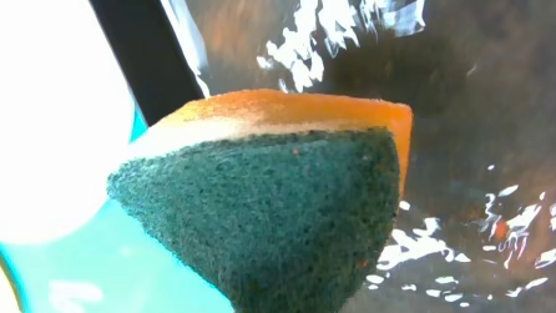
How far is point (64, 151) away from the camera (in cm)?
22.0

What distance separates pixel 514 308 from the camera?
0.193 meters

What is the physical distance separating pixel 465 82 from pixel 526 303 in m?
0.113

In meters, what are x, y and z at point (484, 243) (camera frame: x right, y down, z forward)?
(0.096, 0.041, 0.185)

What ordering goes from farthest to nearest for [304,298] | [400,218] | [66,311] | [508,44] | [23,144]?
[66,311]
[23,144]
[400,218]
[508,44]
[304,298]

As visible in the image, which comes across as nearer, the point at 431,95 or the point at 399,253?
the point at 431,95

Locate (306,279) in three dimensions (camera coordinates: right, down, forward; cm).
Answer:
(0.5, 2.1, 6.8)

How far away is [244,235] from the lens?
6.7cm

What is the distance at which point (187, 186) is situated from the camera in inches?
2.69

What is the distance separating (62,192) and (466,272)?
219 mm

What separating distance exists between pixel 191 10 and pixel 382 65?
0.086 m

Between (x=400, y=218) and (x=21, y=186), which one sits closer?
(x=400, y=218)

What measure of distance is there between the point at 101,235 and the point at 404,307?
0.576 ft

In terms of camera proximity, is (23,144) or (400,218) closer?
(400,218)

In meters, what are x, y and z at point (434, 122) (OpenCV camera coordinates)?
(0.067, -0.014, 0.171)

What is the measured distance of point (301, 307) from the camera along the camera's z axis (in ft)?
0.226

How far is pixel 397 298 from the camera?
20.6 cm

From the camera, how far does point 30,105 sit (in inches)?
8.44

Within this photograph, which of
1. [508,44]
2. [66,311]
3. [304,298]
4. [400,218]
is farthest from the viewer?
[66,311]

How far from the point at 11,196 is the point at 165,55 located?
0.472 ft

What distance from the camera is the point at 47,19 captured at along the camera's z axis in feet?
0.634

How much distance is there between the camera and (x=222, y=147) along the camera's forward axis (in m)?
0.067

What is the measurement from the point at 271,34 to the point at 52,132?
131mm
